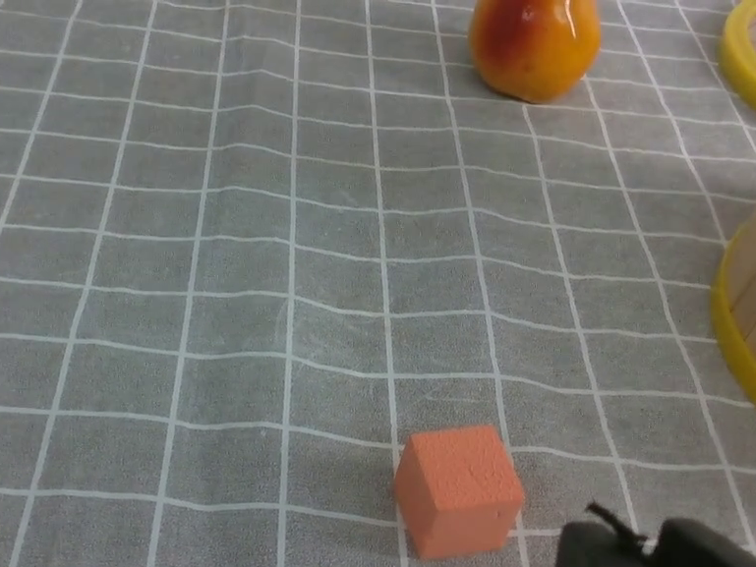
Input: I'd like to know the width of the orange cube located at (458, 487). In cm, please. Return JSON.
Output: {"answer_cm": 4.9}
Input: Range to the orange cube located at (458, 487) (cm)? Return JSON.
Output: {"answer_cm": 32.4}
